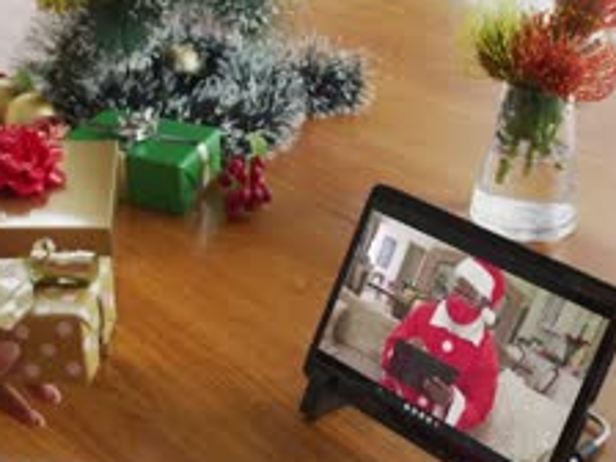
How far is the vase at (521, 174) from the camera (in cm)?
97.3
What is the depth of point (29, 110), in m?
1.129
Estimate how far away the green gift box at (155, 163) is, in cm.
103.2
